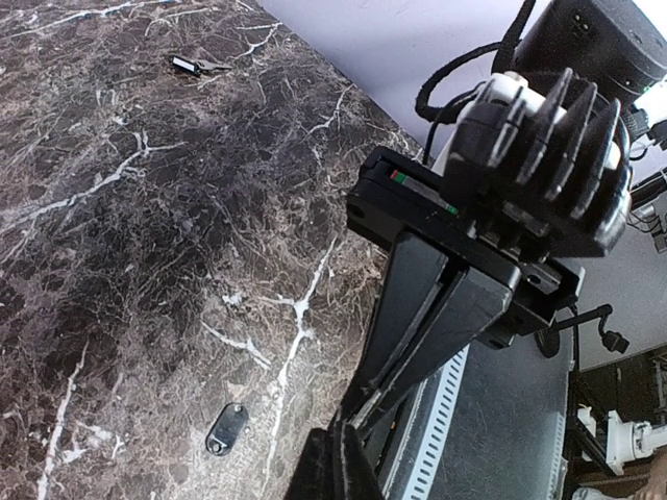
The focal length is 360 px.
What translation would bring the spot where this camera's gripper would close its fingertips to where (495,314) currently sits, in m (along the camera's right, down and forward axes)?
(0.056, -0.033, 0.019)

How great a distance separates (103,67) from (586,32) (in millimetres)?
432

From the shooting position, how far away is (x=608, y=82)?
9.7 cm

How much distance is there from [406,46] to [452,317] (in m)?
0.61

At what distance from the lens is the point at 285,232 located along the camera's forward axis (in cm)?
36.8

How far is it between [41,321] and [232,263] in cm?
17.7

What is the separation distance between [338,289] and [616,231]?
33.6cm

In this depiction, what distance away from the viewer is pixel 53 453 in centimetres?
17.3

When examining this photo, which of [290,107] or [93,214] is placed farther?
[290,107]

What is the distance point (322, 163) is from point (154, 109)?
0.704 ft

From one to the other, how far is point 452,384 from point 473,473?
0.417 ft

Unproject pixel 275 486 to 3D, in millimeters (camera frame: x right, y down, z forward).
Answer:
(-41, 197, 254)

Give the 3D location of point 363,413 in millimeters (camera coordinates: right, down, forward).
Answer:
(13, 57, 117)

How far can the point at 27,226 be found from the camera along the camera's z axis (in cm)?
22.1

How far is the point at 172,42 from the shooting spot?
1.261 ft

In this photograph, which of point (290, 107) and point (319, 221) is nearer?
point (319, 221)

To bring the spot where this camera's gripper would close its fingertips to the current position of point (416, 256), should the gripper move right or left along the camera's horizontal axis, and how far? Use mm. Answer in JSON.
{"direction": "right", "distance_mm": 29}

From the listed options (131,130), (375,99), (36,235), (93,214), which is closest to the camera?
(36,235)

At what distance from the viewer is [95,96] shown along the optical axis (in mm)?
296

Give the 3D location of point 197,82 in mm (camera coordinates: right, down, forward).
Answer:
(-154, -204, 382)

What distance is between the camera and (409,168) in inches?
5.14

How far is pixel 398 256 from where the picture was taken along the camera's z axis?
4.77 inches

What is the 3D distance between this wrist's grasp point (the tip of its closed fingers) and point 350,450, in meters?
0.02

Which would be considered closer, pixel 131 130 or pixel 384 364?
pixel 384 364

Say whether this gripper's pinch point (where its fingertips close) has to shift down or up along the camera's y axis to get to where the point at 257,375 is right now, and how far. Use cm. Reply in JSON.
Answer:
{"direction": "down", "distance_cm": 5.2}

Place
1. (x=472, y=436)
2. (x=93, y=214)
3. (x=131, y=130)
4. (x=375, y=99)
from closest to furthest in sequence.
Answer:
(x=93, y=214), (x=131, y=130), (x=472, y=436), (x=375, y=99)

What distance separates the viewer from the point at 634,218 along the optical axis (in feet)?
1.77
